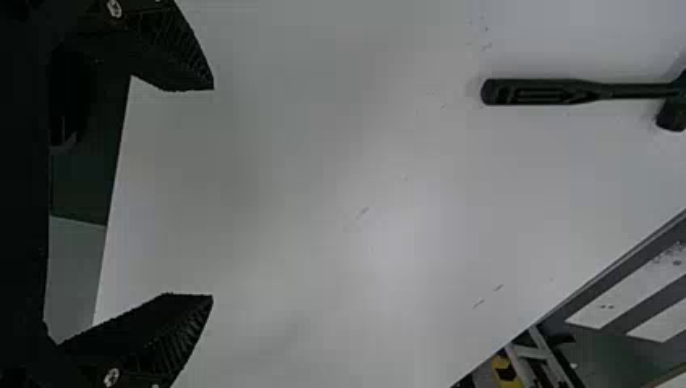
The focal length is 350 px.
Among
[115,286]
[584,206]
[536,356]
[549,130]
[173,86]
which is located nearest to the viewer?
[173,86]

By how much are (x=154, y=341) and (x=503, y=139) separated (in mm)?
304

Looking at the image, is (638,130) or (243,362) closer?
(638,130)

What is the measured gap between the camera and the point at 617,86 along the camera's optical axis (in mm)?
282

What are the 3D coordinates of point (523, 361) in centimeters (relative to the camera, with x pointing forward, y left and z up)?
(146.1, -75.7, -71.1)

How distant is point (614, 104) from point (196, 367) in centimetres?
56.8

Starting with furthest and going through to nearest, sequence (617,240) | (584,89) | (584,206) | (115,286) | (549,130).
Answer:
(617,240) > (584,206) > (115,286) > (549,130) > (584,89)

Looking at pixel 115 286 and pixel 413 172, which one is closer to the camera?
pixel 413 172

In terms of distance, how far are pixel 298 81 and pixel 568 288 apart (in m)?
0.49

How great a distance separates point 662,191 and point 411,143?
0.32 m

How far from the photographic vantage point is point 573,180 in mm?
363

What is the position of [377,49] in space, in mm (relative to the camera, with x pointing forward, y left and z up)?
(247, -24, 101)

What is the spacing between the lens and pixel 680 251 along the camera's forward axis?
194.1cm

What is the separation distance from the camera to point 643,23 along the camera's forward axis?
266 mm

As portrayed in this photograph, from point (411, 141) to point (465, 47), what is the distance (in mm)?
83

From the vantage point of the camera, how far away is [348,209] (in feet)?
1.11

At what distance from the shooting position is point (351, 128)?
0.28 m

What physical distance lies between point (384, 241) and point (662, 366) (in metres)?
4.21

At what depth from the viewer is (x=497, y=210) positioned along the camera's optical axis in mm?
374

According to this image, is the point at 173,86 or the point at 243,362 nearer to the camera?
the point at 173,86

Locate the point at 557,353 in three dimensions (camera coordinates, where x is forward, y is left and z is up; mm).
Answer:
(2487, -1533, -1154)

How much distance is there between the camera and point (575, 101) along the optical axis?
282 mm

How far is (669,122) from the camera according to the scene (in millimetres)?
315
